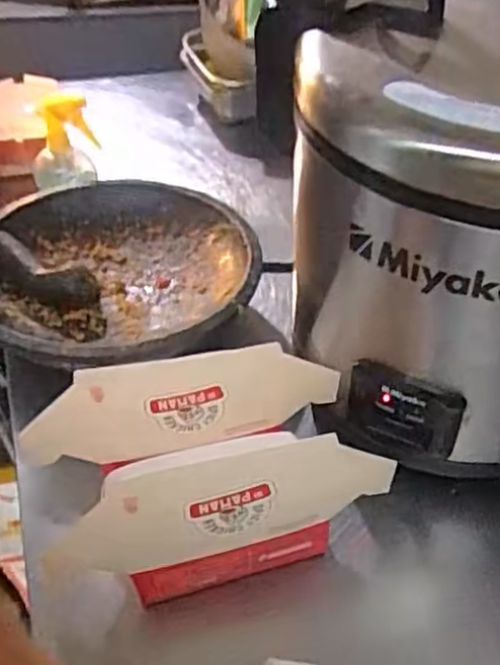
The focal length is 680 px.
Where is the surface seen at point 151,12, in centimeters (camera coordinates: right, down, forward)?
(-19.0, -64.1, 162.3)

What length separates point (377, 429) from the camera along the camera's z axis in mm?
647

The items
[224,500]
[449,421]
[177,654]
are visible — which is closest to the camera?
[224,500]

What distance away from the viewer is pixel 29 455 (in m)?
0.643

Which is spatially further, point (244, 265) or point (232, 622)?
point (244, 265)

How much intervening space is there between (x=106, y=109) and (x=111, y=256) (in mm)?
510

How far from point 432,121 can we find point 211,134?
85.6cm

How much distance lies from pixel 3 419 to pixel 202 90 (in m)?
0.733

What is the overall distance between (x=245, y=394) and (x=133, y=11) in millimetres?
1261

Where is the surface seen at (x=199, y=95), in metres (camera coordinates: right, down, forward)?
(-0.080, -0.409, 1.359)

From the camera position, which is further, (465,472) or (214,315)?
(214,315)

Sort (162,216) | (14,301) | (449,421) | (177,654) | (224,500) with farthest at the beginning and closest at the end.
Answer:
1. (162,216)
2. (14,301)
3. (177,654)
4. (449,421)
5. (224,500)

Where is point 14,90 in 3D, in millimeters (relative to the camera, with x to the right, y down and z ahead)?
(-367, -371, 1262)

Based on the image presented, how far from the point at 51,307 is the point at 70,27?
103.8 cm

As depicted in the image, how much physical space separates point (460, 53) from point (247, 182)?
1.925 feet

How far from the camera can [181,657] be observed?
2.393 ft

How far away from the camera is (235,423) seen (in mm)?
651

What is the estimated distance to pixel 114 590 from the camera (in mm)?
617

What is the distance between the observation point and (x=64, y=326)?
835 mm

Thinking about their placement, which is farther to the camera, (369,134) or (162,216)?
(162,216)

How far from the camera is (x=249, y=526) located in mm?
547

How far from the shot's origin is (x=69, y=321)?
843 mm

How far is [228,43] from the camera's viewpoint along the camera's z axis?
128.9 cm
